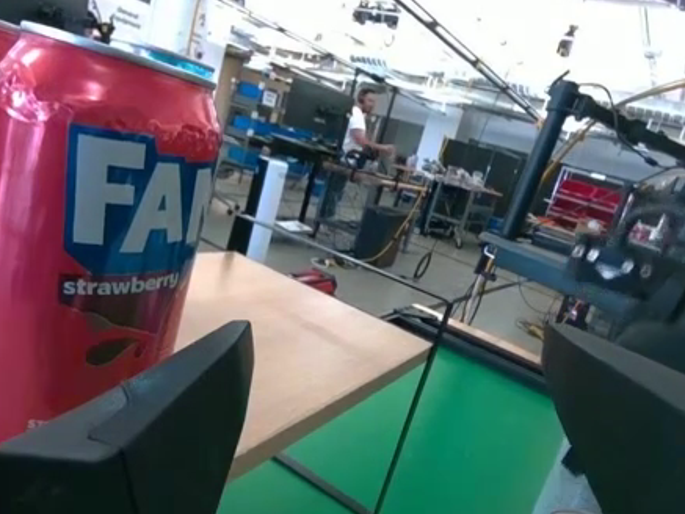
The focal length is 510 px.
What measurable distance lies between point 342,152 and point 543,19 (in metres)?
1.952

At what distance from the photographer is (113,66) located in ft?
0.424

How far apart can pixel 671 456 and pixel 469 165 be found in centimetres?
449.5

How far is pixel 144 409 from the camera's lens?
0.067m

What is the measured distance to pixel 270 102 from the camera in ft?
13.528

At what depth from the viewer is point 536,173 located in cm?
114.4

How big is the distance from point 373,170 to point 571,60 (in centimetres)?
181.9

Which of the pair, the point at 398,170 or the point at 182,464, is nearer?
the point at 182,464

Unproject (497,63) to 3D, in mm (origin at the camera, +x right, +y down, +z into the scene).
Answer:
(1313, -1638, 4243)

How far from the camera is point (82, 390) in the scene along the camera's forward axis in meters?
0.148

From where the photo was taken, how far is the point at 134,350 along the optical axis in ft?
0.506

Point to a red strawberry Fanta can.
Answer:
[68, 237]

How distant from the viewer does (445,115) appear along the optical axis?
444.5cm

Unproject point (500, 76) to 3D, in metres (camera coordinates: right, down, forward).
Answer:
(1.351, -1.546, 4.283)

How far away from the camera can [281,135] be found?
12.163 feet

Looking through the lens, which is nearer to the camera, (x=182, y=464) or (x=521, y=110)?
(x=182, y=464)

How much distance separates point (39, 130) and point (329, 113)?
3.772m

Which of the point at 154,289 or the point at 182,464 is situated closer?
the point at 182,464
